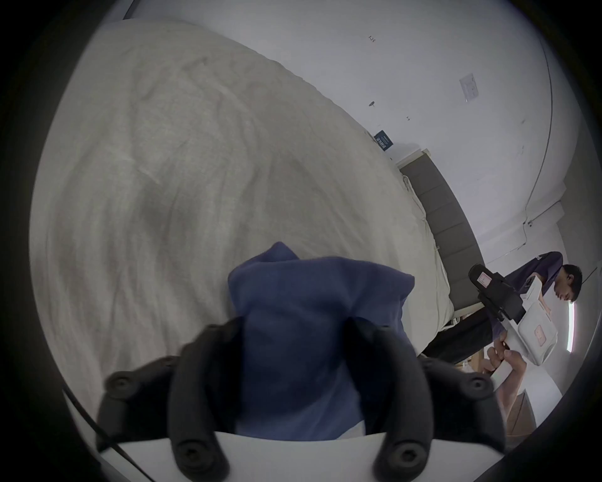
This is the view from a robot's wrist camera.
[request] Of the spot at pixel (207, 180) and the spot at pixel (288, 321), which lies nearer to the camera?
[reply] the spot at pixel (288, 321)
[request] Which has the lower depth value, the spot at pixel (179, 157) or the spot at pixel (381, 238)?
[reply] the spot at pixel (179, 157)
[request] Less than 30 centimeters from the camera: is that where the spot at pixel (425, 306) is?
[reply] no
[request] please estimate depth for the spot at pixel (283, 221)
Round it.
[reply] 17 centimeters
